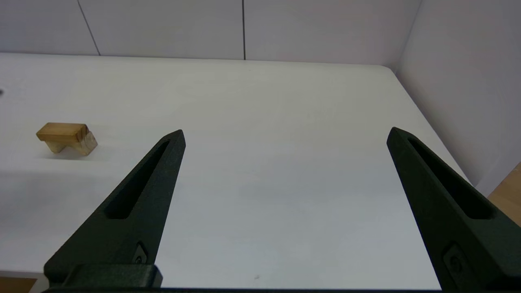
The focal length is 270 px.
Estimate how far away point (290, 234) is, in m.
0.311
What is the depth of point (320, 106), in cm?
51.9
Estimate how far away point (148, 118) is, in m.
0.483
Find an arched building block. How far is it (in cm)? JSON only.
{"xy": [67, 138], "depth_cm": 37.9}
